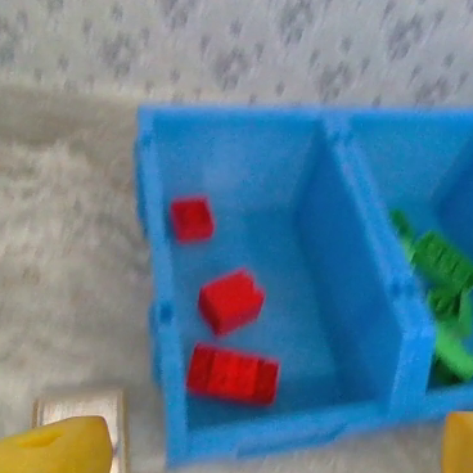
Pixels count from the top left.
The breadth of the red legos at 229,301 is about 5 cm.
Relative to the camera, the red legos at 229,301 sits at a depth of 38 cm.
